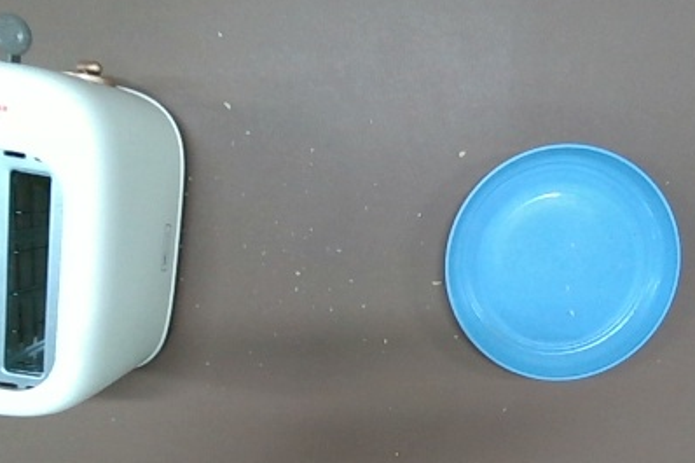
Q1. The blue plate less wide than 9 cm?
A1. Nope

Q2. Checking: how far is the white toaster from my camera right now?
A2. 43.8 cm

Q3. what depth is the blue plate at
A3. 57.9 cm

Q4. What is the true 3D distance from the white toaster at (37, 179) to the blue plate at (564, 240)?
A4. 40.0 cm

